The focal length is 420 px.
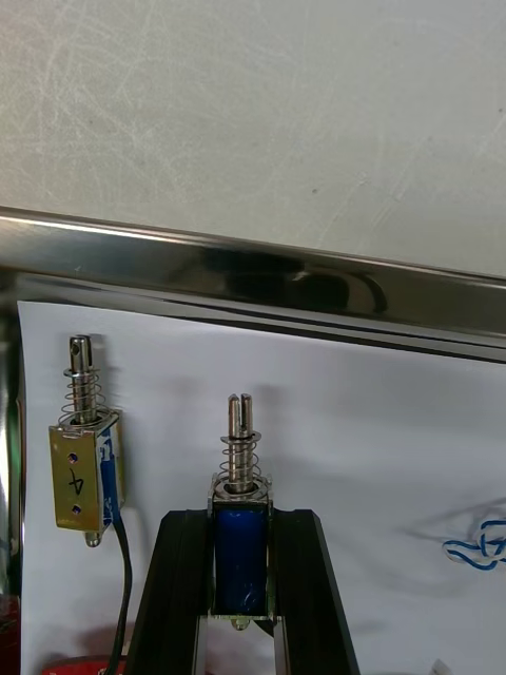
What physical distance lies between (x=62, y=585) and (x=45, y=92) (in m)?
0.147

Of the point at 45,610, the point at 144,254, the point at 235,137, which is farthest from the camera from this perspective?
the point at 45,610

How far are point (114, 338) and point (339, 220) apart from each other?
0.223 feet

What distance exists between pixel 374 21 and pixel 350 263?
0.207ft

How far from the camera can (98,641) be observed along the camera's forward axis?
13.9 centimetres

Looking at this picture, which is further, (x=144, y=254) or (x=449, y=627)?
(x=449, y=627)

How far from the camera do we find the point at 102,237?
7.8cm

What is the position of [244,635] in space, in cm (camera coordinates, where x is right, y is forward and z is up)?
(0.0, 13.9, -10.4)

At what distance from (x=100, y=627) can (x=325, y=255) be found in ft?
0.471

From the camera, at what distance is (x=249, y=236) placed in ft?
0.357

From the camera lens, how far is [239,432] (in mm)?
101

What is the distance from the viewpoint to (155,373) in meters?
0.116

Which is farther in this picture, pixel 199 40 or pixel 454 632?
pixel 454 632

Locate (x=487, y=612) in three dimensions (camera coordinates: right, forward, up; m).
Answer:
(0.081, 0.136, -0.094)

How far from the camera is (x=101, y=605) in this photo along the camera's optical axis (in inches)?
5.35

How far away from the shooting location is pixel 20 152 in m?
0.104

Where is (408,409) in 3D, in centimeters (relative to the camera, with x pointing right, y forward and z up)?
(4.7, 11.8, -2.4)

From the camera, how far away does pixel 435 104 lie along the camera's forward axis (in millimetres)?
101

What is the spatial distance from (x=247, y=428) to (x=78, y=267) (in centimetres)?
5.4

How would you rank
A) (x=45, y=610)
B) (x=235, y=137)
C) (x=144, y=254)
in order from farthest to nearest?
(x=45, y=610), (x=235, y=137), (x=144, y=254)

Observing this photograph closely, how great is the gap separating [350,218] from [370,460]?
0.070 meters

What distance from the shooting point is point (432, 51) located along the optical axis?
0.099 meters

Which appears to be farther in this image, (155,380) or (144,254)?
(155,380)
